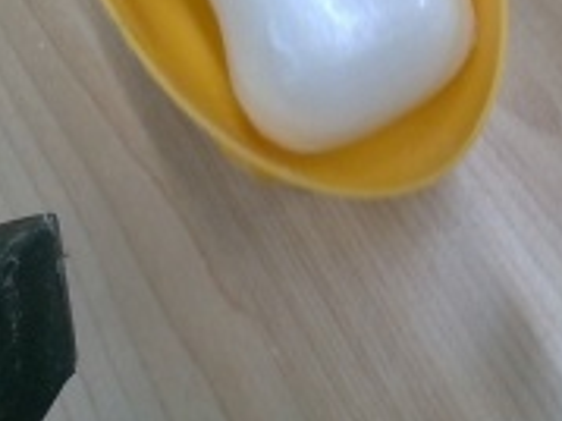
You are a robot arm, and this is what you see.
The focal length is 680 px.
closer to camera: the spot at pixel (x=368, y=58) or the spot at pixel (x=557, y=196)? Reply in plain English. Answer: The spot at pixel (x=368, y=58) is nearer the lens.
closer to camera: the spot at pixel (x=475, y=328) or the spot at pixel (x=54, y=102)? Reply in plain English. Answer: The spot at pixel (x=475, y=328) is nearer the lens.
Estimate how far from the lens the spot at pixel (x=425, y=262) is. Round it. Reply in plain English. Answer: About 17 cm.
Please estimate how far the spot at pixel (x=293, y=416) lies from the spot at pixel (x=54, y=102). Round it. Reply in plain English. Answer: Roughly 11 cm.
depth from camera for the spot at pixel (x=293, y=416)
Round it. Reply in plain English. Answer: Depth: 17 cm.
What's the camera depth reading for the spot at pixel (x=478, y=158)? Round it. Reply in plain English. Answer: It's about 17 cm away.
